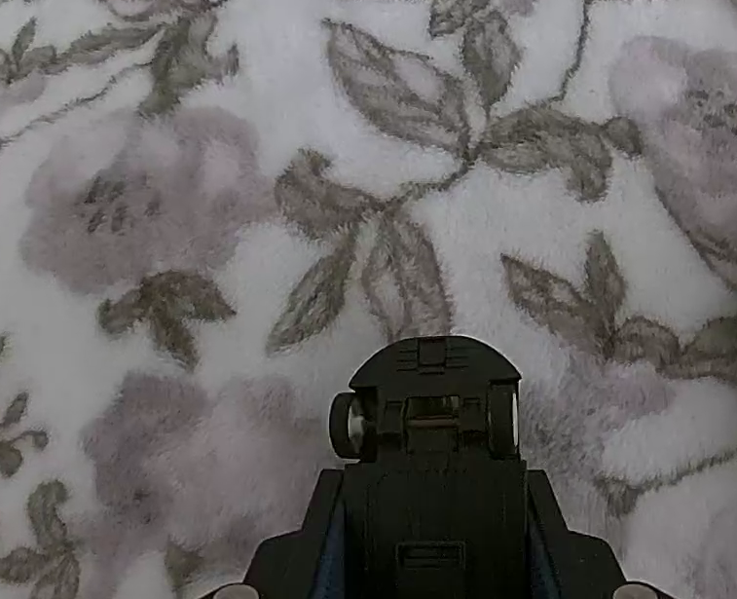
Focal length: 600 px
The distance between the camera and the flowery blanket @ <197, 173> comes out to 15.3 cm.
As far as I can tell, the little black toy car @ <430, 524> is 9.7 cm from the camera.
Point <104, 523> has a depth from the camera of 12.7 cm.
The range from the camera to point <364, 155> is 15.0 cm.
